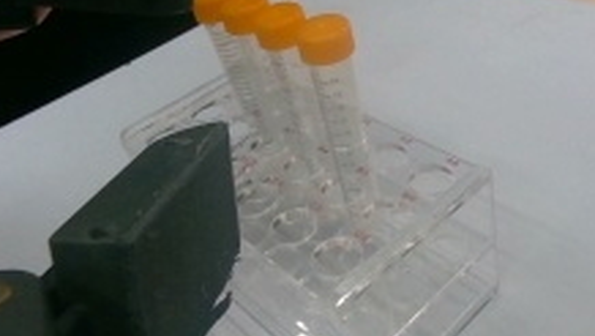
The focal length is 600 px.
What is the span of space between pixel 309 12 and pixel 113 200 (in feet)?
1.517

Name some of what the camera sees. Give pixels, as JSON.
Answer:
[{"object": "clear acrylic rack", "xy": [372, 288]}]

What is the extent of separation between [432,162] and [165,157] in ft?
0.502

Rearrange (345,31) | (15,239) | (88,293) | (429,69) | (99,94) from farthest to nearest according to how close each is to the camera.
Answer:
(99,94)
(429,69)
(15,239)
(345,31)
(88,293)

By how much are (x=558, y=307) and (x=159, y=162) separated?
208 mm

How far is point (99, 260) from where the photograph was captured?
0.232 ft

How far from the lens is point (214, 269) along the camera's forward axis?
9.2cm

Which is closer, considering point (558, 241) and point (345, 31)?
point (345, 31)

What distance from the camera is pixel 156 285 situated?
76 mm

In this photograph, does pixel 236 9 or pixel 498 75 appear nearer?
pixel 236 9

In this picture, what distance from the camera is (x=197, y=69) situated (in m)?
0.484

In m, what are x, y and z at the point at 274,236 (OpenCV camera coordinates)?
(-0.007, 0.024, 0.219)

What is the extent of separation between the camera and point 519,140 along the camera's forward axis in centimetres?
32.6

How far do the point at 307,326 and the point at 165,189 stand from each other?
0.199 metres

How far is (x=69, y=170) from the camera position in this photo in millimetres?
413

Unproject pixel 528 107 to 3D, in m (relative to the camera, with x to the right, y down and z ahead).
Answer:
(0.141, -0.037, 0.347)

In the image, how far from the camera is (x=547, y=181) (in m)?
0.297

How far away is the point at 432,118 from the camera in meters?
0.363
